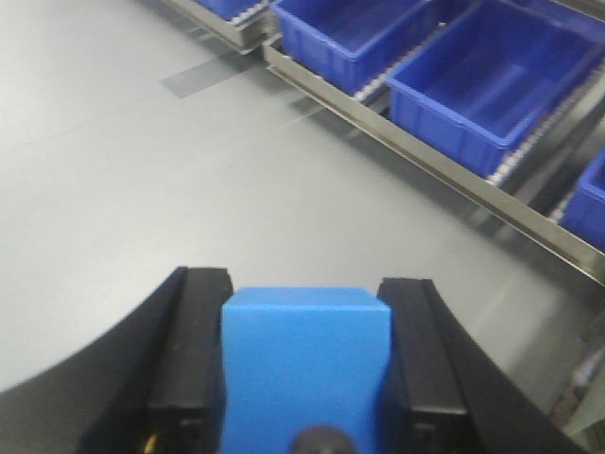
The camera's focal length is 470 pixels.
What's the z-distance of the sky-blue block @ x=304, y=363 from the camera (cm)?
about 10.3 cm
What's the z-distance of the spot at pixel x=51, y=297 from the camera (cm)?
about 128.1 cm
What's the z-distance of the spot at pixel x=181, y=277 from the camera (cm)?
about 11.7 cm
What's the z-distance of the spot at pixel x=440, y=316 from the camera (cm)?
about 10.8 cm
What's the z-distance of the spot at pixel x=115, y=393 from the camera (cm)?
about 7.3 cm
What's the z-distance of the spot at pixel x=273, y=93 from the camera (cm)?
about 170.5 cm
